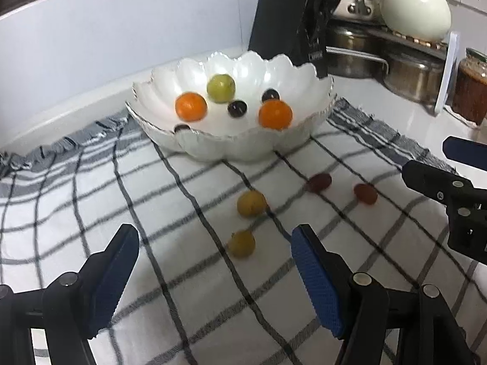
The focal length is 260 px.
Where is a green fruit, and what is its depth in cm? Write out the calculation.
Location: (221, 87)
Endpoints: (206, 88), (235, 88)
Apparent span = 235 - 206 = 29 px
Physical span ≈ 4.6 cm
Distance = focal length × physical span / apparent span = 260 × 4.6 / 29 = 41.2 cm
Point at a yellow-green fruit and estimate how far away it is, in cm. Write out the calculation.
Location: (242, 243)
Endpoints: (228, 243), (255, 243)
Apparent span = 255 - 228 = 27 px
Physical span ≈ 2.3 cm
Distance = focal length × physical span / apparent span = 260 × 2.3 / 27 = 22.1 cm
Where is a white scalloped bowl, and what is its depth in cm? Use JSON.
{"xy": [216, 137], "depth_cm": 24.5}
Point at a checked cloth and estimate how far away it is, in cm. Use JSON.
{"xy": [209, 334], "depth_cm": 15.9}
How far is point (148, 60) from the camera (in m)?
0.45
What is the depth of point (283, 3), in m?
0.37
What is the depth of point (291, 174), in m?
0.29
